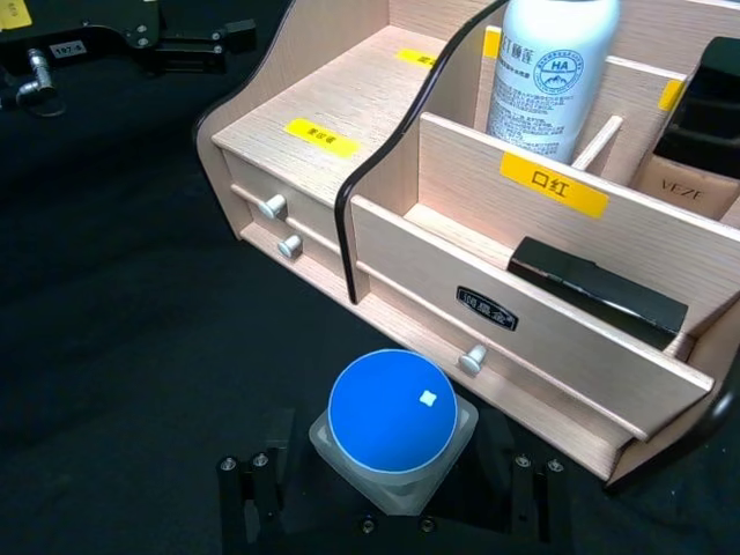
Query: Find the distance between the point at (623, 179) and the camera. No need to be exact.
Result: The point at (623, 179) is at a depth of 24 centimetres.
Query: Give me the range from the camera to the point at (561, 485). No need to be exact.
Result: In this image, the depth of the point at (561, 485) is roughly 13 centimetres.
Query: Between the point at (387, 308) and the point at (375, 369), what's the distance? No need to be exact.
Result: The point at (375, 369) lies at a distance from the point at (387, 308) of about 8 centimetres.
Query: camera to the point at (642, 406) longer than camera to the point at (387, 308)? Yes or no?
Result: No
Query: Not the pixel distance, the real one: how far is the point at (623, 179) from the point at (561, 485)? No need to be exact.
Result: The distance separating the point at (623, 179) and the point at (561, 485) is roughly 18 centimetres.
